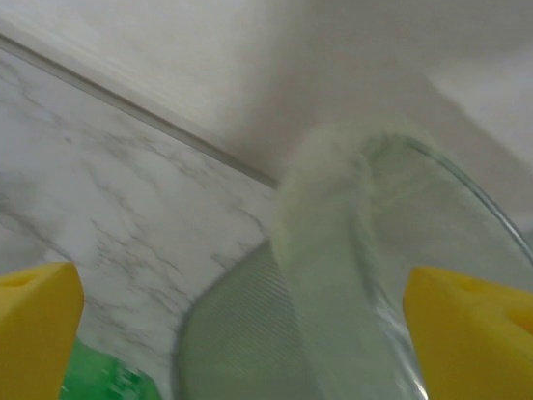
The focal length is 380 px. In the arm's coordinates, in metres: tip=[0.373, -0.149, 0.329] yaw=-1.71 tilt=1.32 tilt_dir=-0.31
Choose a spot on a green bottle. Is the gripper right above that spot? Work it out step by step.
Green bottle: at (96, 376)
Spot straight below the gripper: below the image
Error right in the image ~ 0.041 m
Error up in the image ~ 0.035 m
Image right, in the arm's axes = (cos(yaw), sin(yaw)) = (cos(-1.71), sin(-1.71)) = (-0.139, -0.990)
Image up, in the arm's axes = (-sin(yaw), cos(yaw)) = (0.990, -0.139)
Move = error right * image right + error up * image up = 0.041 * (-0.139, -0.990) + 0.035 * (0.990, -0.139) = (0.029, -0.045) m
Goal = tip + move = (0.373, -0.149) + (0.029, -0.045) = (0.402, -0.194) m
Length of the move = sqrt(0.029**2 + (-0.045)**2) = 0.054 m
Lined up (within 0.02 m)? 0.054 >= 0.02, so no
